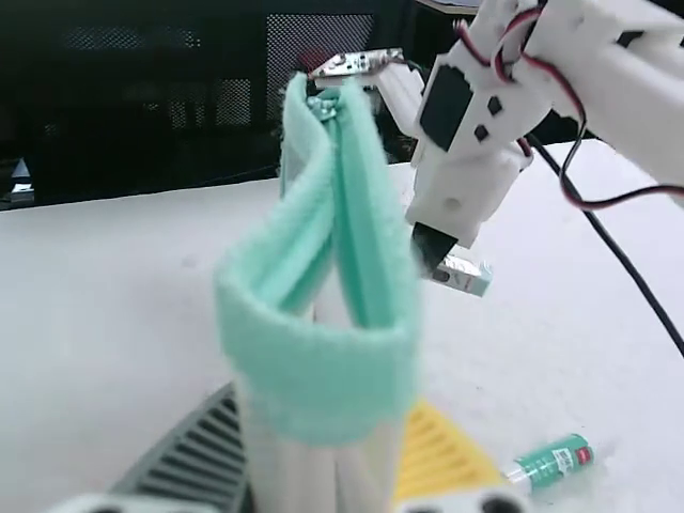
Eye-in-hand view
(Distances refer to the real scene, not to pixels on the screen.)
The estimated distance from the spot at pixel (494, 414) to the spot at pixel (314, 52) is 44.3 cm.
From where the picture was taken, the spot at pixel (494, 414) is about 31.1 cm away.
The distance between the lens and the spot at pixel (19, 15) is 43.1 cm.
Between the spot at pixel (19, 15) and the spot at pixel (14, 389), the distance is 33.9 cm.
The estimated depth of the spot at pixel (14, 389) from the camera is 29.6 cm.
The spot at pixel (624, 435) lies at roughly 30.6 cm from the camera.
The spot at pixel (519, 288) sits 41.9 cm from the camera.
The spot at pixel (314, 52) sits 56.5 cm from the camera.
